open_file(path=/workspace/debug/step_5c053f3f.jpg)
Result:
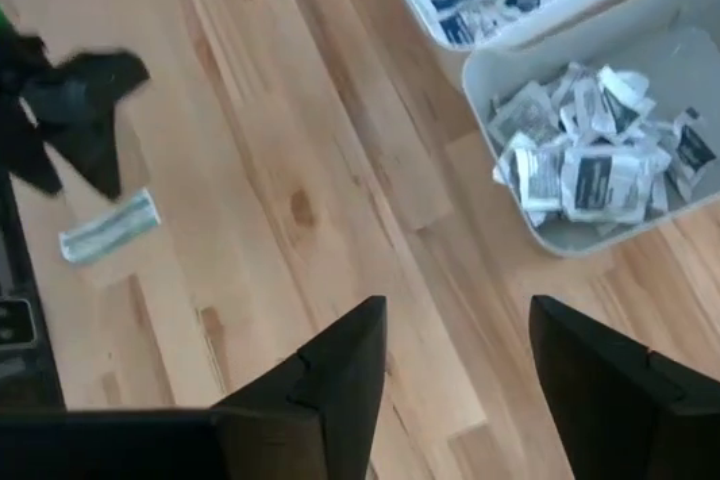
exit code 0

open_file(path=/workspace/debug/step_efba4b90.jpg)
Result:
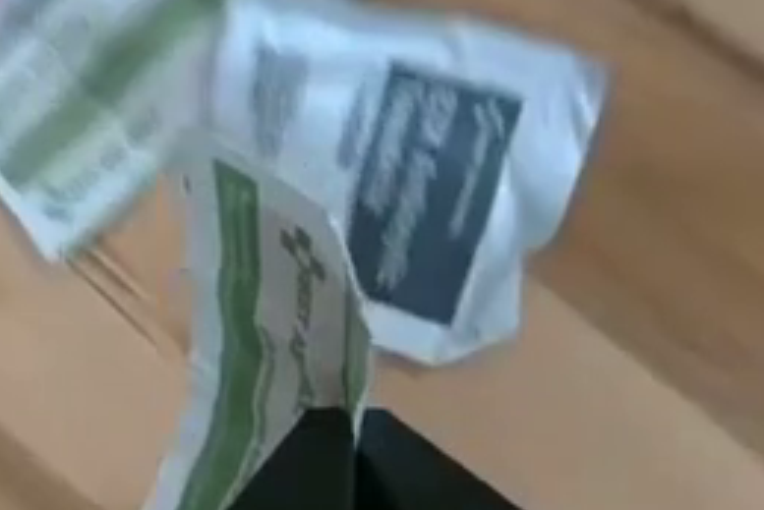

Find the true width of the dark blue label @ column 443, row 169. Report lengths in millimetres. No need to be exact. 20 millimeters
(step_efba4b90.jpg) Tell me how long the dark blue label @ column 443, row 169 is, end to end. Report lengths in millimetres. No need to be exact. 35 millimeters
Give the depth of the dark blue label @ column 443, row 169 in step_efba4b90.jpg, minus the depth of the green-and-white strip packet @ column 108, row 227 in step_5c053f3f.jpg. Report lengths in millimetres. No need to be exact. -239 millimeters
